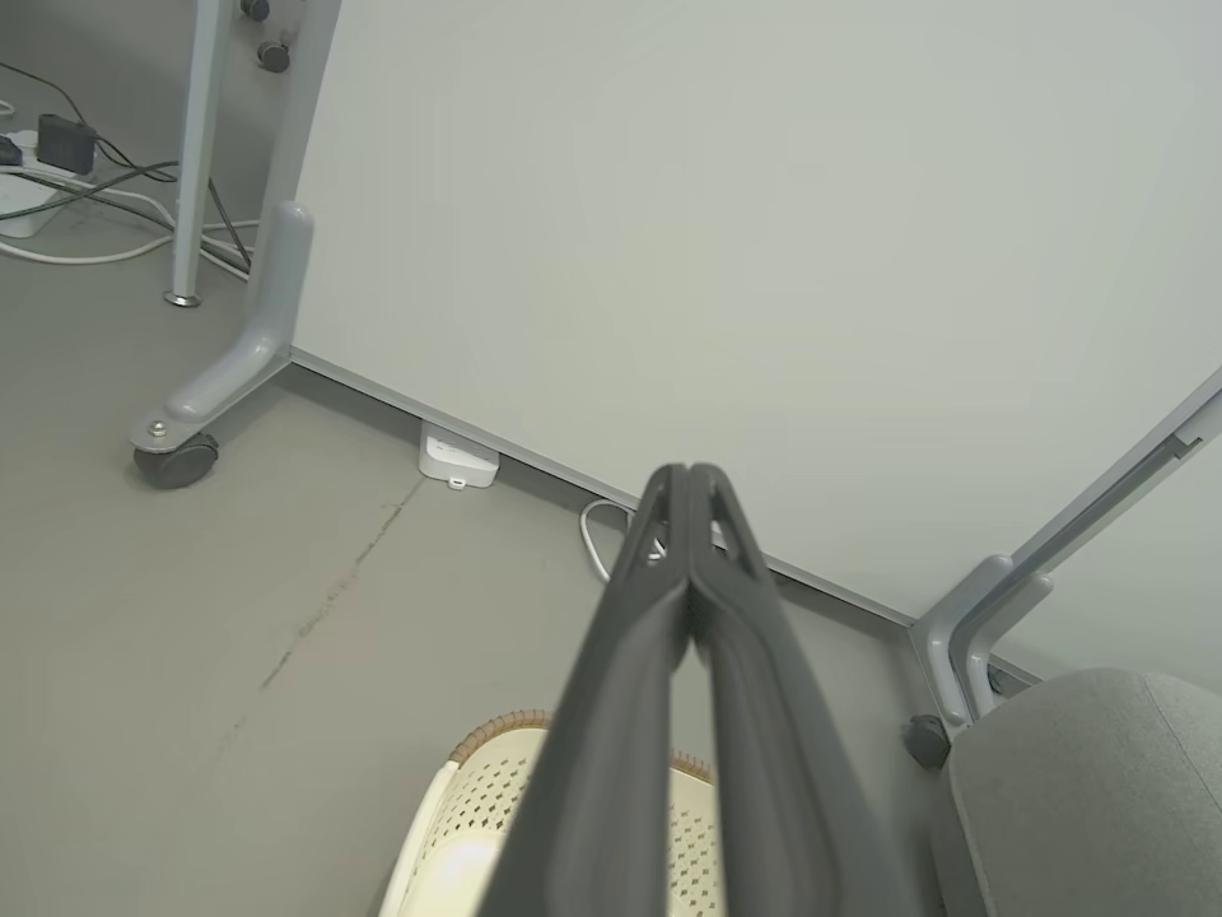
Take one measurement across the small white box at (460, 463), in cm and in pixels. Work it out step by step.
True size: about 9.4 cm
Edges: (422, 447), (494, 478)
Size in the image = sqrt((494 - 422)^2 + (478 - 447)^2) = 78 px
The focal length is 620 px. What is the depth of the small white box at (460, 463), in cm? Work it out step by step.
Distance from the camera = focal length * true size / size in the image = 620 * 9.4 / 78 = 74.7 cm
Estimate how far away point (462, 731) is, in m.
0.565
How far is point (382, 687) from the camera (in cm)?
56.1
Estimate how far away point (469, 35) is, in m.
0.545
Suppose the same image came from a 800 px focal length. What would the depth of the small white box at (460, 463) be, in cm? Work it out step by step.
Distance from the camera = focal length * true size / size in the image = 800 * 9.4 / 78 = 96.4 cm
